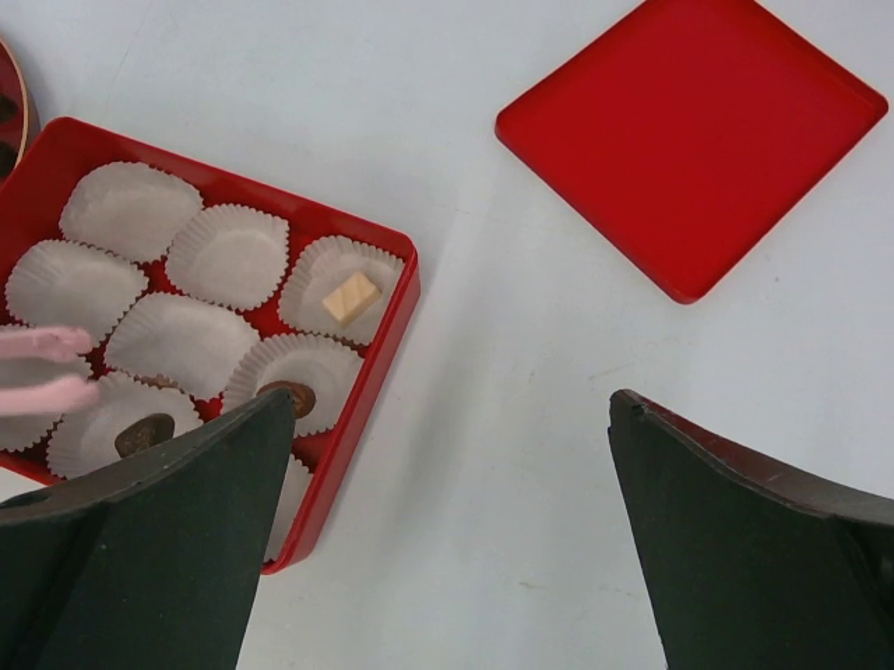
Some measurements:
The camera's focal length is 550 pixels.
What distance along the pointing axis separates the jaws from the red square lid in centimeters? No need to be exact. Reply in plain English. The approach depth from the fingertips to the red square lid is about 31 centimeters.
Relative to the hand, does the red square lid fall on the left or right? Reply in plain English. Compared with the jaws, the red square lid is off to the right.
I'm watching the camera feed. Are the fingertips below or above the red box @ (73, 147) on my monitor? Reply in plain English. In the photo, the fingertips are below the red box @ (73, 147).
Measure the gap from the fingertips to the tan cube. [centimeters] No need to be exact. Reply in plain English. Straight-line range from the fingertips to the tan cube: 22 centimeters.
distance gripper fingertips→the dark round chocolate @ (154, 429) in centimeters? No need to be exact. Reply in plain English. The straight-line distance between the gripper tips and the dark round chocolate @ (154, 429) is 26 centimeters.
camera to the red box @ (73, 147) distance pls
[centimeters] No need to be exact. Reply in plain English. The scene depth at the red box @ (73, 147) is 35 centimeters.
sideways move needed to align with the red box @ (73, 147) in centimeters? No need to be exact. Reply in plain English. Laterally, the red box @ (73, 147) lies away from the gripper tips by 25 centimeters to the left.
